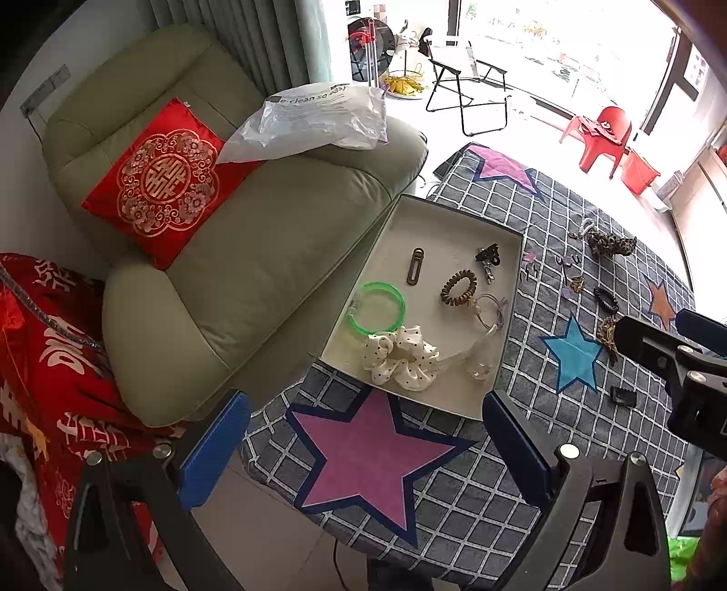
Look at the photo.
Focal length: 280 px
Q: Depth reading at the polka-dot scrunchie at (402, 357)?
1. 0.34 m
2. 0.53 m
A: 1
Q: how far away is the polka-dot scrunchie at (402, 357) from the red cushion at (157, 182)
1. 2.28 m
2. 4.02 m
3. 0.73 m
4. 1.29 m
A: 3
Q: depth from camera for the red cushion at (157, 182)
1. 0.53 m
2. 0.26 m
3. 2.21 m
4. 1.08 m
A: 1
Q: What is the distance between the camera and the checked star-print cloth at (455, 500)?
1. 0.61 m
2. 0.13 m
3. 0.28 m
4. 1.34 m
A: 3
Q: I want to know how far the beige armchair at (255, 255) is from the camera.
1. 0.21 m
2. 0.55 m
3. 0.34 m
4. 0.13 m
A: 2
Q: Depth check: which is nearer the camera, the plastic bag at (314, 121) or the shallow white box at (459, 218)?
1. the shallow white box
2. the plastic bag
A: 1
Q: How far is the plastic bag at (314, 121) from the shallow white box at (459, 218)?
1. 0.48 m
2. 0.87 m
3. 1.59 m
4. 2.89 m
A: 1
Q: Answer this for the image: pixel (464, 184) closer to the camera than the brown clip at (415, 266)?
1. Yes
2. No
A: 2
